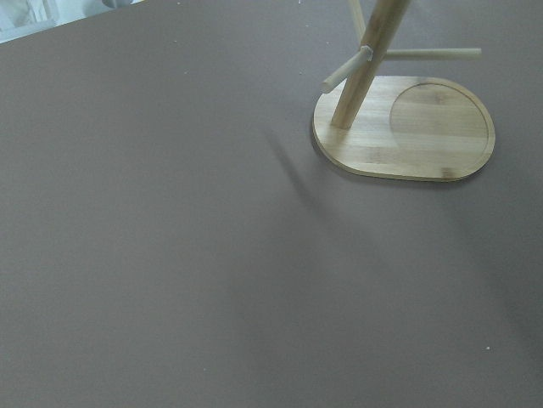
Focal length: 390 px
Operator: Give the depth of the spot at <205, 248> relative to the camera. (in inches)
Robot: 16.3
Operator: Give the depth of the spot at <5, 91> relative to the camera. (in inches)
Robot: 18.1
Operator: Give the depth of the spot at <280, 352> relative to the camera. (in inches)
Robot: 15.2
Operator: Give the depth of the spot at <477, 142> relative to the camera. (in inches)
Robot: 18.4
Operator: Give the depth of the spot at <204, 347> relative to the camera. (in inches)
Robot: 15.1
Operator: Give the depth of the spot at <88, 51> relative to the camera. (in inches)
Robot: 19.1
